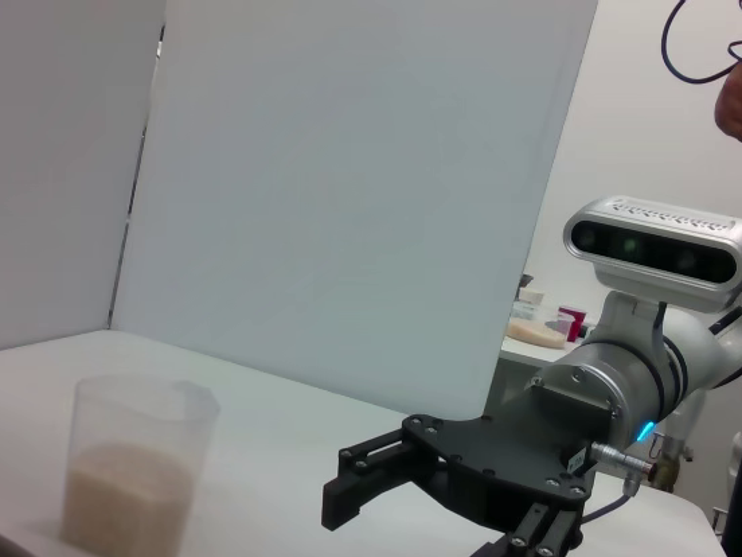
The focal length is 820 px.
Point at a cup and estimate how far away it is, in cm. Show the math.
Pixel: (133, 468)
Edge pixels: (66, 464), (199, 480)
Apparent span = √((199 - 66)² + (480 - 464)²) = 134 px
Real span ≈ 6.2 cm
Depth = focal length · real span / apparent span = 820 · 6.2 / 134 = 37.9 cm
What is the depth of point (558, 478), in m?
0.323
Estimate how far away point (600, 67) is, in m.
2.313
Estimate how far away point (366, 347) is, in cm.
80.3
